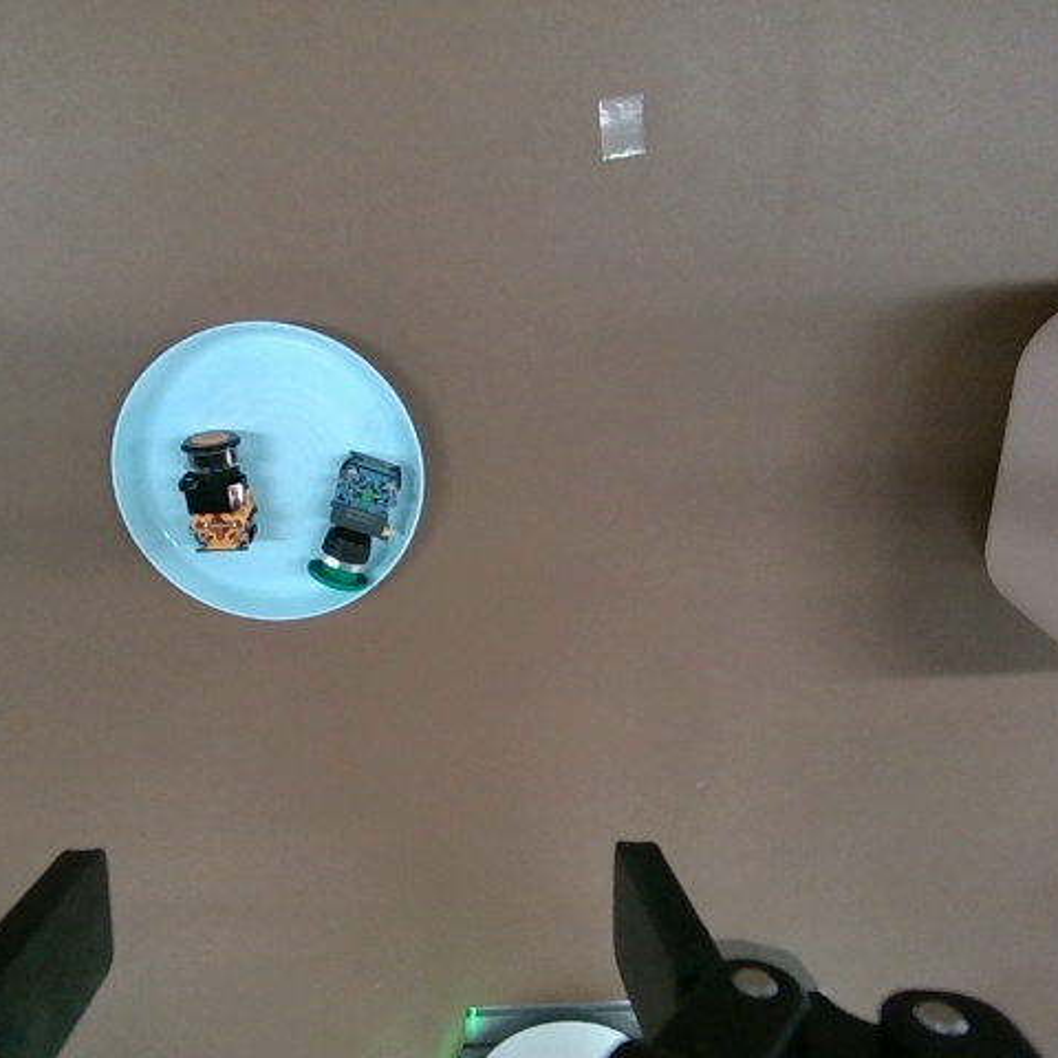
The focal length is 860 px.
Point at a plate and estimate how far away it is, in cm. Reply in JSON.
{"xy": [305, 402], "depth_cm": 50.5}
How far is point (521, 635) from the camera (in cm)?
56.1
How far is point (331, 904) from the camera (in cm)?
64.3
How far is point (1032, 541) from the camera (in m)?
0.475
